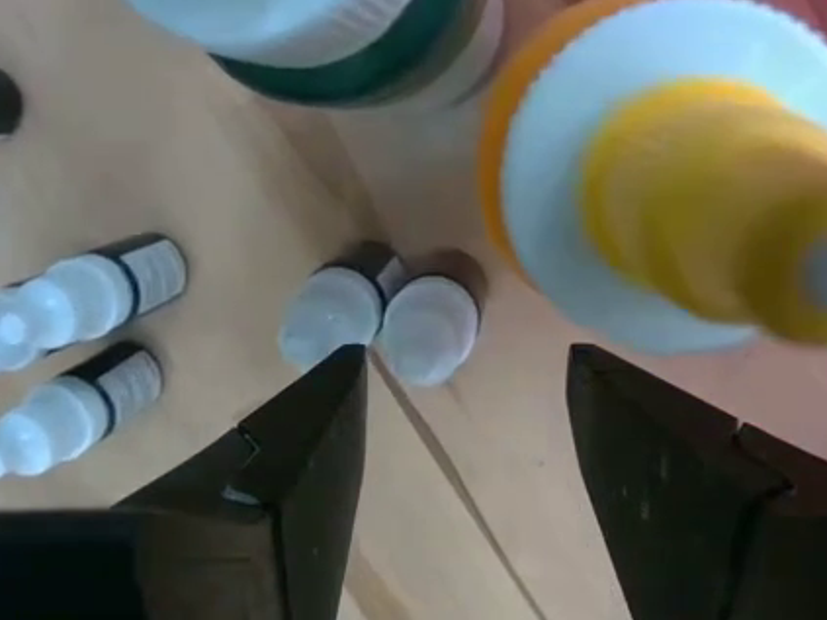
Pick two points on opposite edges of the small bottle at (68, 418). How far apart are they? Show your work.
Physical size ≈ 1.7 cm
Edge pixels: (49, 382), (86, 451)
Size in pixels = √((86 − 49)² + (451 − 382)²) = 78 px
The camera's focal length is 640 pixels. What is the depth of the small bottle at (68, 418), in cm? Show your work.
Depth = focal length × physical size ÷ size in pixels = 640 × 1.7 ÷ 78 = 13.9 cm
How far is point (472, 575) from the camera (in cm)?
16.7
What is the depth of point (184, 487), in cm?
6.0
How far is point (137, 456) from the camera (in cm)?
17.7
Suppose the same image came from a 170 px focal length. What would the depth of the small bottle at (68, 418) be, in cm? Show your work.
Depth = focal length × physical size ÷ size in pixels = 170 × 1.7 ÷ 78 = 3.7 cm
